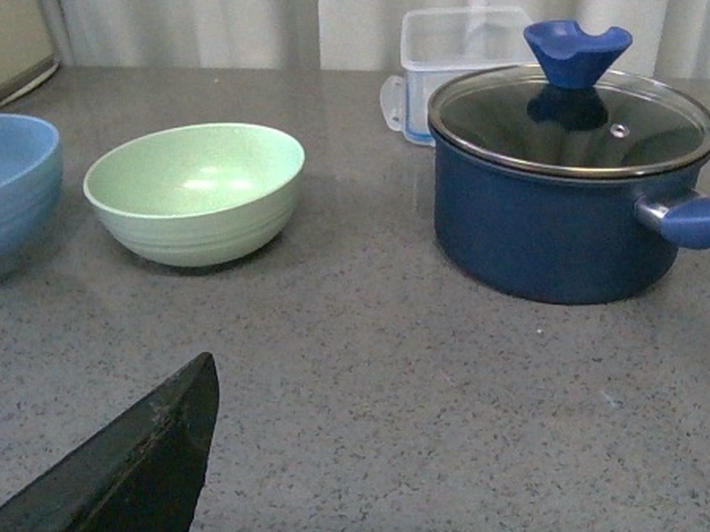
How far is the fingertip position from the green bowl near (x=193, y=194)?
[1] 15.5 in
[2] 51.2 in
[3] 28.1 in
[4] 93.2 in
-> 1
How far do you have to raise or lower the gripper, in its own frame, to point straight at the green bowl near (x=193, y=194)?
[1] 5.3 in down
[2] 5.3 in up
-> 1
